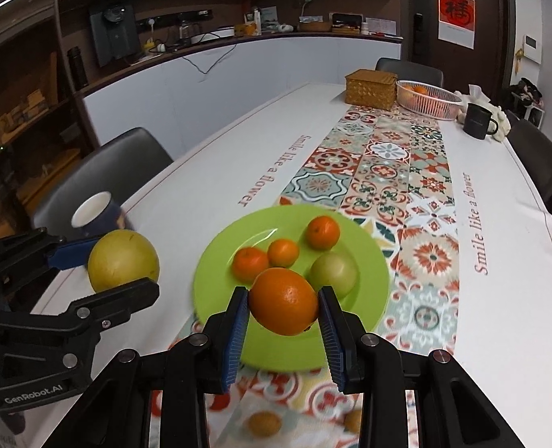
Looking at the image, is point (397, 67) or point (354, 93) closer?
point (354, 93)

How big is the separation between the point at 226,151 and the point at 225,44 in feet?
3.293

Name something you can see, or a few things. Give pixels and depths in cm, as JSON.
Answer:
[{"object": "pear", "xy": [123, 261], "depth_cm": 11.9}, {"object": "green apple", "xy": [333, 270], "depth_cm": 23.5}]

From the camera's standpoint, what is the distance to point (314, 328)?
0.756 ft

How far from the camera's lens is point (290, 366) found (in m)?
0.194

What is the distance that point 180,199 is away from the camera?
427 mm

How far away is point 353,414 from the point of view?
0.153m

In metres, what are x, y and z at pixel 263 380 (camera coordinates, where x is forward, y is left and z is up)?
(0.202, 0.013, -0.150)

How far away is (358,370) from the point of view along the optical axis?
65mm

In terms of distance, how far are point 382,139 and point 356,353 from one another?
1.844ft

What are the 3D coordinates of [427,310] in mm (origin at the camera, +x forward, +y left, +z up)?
(228, -170, -97)

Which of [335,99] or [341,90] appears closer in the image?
[335,99]

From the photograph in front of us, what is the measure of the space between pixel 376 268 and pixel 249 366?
172 millimetres

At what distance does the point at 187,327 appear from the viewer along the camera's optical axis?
250 millimetres

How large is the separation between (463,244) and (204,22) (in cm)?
199.1

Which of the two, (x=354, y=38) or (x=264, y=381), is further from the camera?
(x=354, y=38)

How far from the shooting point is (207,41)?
1036 mm

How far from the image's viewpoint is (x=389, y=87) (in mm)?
631
